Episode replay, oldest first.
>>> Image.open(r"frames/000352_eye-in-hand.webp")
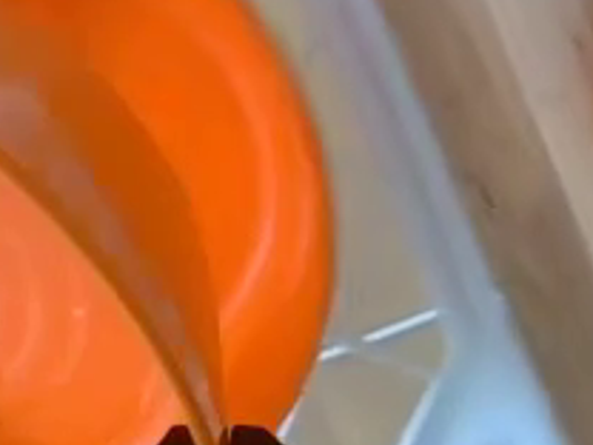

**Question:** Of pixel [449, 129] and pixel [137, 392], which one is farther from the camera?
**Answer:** pixel [449, 129]

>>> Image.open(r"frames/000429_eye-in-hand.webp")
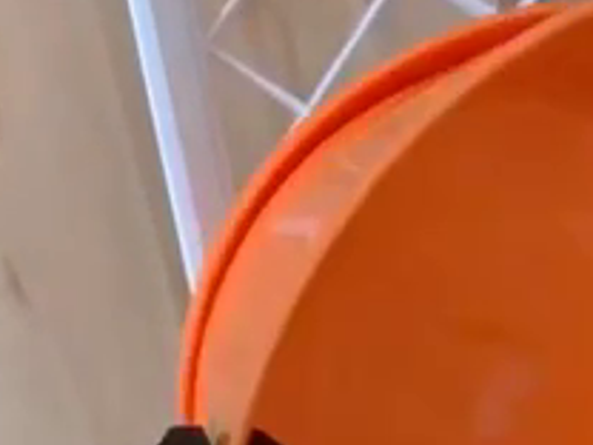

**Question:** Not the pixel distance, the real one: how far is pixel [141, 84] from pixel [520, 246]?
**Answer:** around 21.2 centimeters

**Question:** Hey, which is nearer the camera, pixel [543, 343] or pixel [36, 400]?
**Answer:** pixel [543, 343]

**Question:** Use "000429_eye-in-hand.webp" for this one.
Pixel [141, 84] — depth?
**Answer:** around 32.9 centimeters

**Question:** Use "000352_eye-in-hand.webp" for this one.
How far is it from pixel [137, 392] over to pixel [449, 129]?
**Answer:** around 21.4 centimeters

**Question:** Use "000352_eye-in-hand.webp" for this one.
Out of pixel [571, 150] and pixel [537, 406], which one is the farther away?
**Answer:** pixel [571, 150]

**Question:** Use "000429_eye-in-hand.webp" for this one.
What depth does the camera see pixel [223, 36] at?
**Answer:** around 33.1 centimeters

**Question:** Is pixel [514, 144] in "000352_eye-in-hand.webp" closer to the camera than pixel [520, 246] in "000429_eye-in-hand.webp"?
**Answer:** no

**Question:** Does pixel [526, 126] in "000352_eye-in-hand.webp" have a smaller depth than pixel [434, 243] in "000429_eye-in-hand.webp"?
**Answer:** no

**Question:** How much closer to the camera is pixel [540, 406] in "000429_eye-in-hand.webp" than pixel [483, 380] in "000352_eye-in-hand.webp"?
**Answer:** 4.6 centimeters

